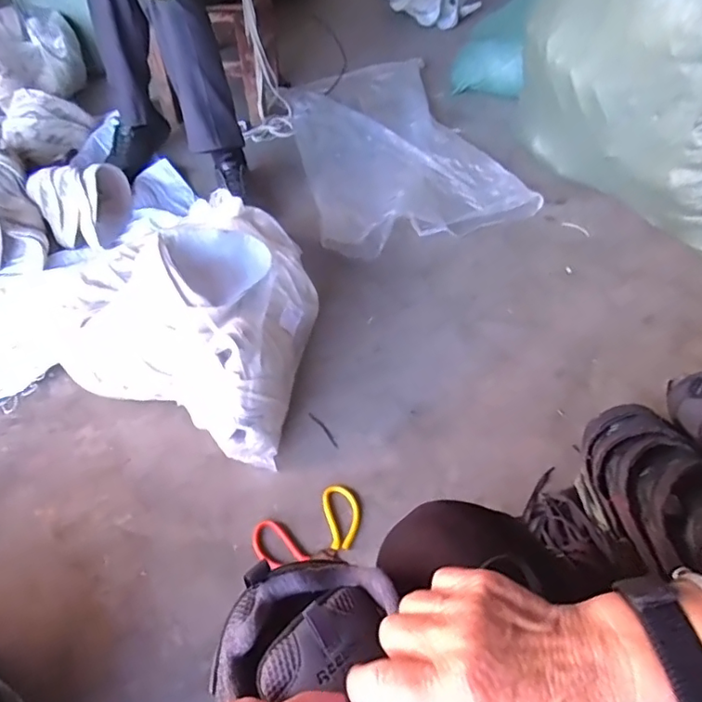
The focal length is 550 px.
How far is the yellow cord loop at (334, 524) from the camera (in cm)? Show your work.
Endpoints: (335, 484), (348, 550)
Real size ≈ 10.2 cm
Apparent size = √((348 − 335)² + (550 − 484)²) = 67 px
Depth = focal length × real size ÷ apparent size = 550 × 10.2 ÷ 67 = 83.7 cm
